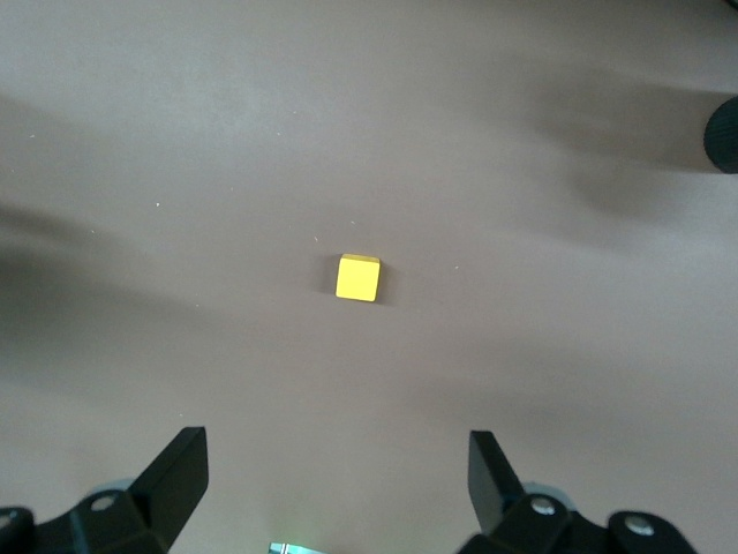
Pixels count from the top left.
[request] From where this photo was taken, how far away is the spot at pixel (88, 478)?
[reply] 68.9 centimetres
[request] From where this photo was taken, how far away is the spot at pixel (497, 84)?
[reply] 55.3 centimetres
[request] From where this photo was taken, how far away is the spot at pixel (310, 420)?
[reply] 65.3 centimetres
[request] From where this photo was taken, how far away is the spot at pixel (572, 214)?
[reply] 57.9 centimetres
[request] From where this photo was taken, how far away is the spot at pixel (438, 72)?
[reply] 55.3 centimetres
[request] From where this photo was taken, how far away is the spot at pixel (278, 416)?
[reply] 65.4 centimetres
